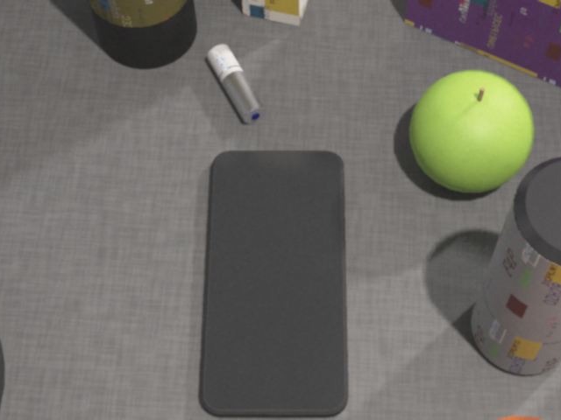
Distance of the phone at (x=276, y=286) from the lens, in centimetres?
55.2 centimeters
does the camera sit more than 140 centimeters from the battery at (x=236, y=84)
nope
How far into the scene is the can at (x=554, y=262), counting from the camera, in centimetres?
42.2 centimeters
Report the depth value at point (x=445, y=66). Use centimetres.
62.7 centimeters
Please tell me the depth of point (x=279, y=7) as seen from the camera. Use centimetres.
63.1 centimeters
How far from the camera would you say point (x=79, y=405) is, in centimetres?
53.3 centimeters
